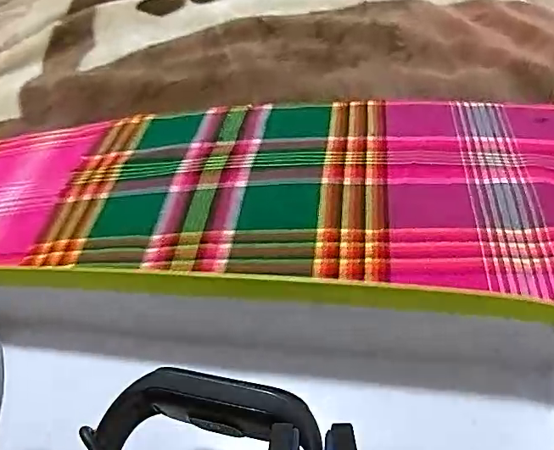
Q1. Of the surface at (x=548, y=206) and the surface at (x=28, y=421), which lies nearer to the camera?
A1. The surface at (x=28, y=421)

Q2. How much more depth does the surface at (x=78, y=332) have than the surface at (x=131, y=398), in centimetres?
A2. 5.8cm

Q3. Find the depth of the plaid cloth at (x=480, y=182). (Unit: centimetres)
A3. 23.9cm

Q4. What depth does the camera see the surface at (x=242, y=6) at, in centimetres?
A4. 62.7cm

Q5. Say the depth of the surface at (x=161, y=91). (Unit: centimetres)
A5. 49.8cm

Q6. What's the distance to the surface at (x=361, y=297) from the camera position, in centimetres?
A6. 15.8cm

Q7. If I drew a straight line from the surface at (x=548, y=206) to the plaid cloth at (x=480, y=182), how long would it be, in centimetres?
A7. 3.5cm

